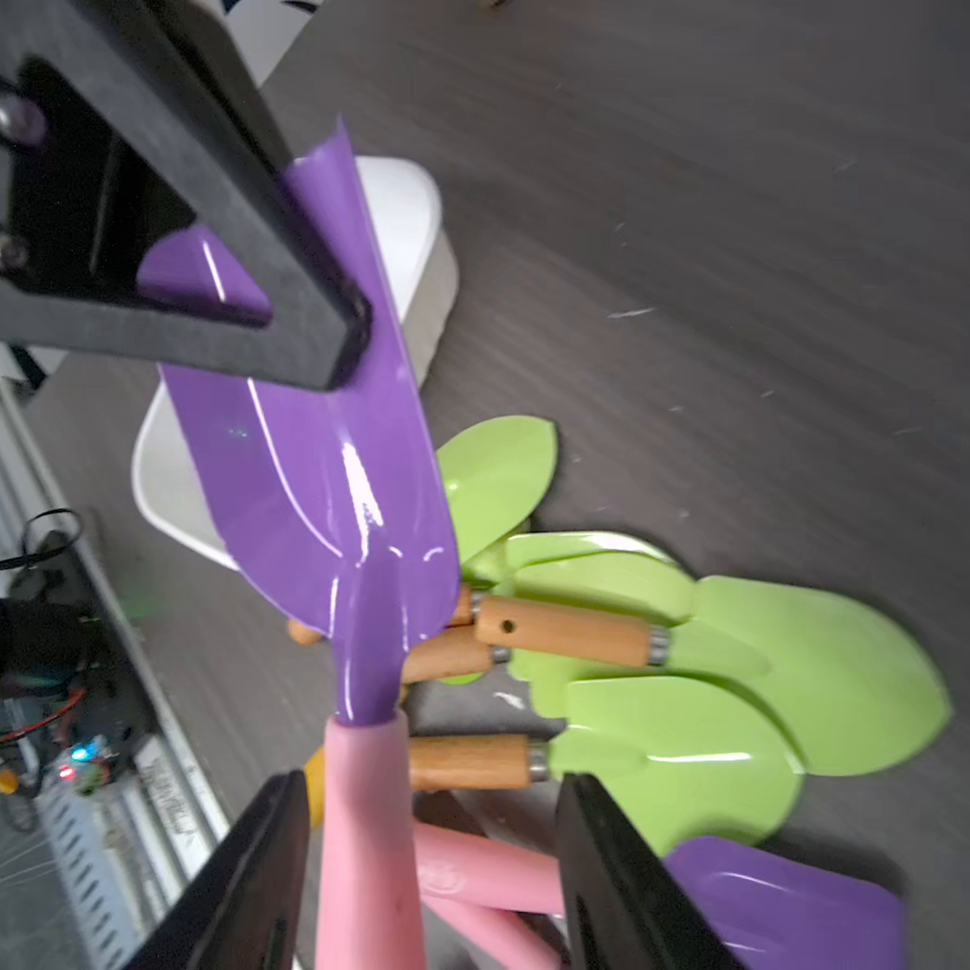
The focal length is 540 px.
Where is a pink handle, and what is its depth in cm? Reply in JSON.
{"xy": [369, 762], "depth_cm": 10.9}
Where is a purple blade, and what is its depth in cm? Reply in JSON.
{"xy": [321, 482], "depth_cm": 11.6}
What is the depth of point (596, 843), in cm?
7.0
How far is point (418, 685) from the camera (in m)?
0.307
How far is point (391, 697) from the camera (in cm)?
11.5
